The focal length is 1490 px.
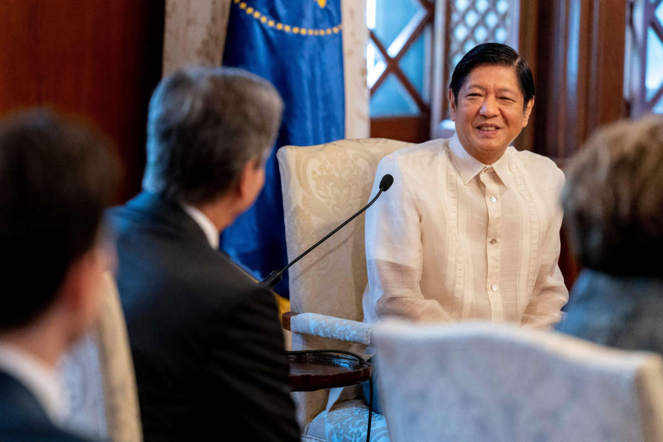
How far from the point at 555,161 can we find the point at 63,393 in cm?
500

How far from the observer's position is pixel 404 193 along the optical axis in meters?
4.17

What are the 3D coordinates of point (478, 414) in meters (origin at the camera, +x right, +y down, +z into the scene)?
(0.18, 0.24, 1.86)

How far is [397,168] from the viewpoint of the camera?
4246 mm

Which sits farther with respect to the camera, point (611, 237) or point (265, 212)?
point (265, 212)

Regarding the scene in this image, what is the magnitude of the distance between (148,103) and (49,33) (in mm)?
752

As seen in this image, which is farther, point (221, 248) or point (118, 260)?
point (221, 248)

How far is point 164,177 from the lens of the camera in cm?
213

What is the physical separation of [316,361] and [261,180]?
1.58 m

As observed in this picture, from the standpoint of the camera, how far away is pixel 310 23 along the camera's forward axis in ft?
17.1

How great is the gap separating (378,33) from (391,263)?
8.76 feet

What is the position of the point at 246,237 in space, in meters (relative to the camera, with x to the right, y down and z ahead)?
(-0.30, 0.06, 5.16)

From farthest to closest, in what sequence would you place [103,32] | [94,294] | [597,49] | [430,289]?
[597,49] → [103,32] → [430,289] → [94,294]

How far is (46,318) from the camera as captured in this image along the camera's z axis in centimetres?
128

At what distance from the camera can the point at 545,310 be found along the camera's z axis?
4312 millimetres

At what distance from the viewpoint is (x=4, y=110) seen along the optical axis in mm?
4422

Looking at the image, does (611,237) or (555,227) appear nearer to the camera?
(611,237)

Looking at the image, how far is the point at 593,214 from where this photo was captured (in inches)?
74.5

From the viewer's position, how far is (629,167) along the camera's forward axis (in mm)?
1855

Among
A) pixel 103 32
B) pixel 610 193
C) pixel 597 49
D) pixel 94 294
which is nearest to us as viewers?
pixel 94 294

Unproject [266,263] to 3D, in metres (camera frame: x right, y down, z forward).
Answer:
(-0.23, 0.15, 5.27)

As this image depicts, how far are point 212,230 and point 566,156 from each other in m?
4.60

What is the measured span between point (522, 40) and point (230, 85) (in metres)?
4.71
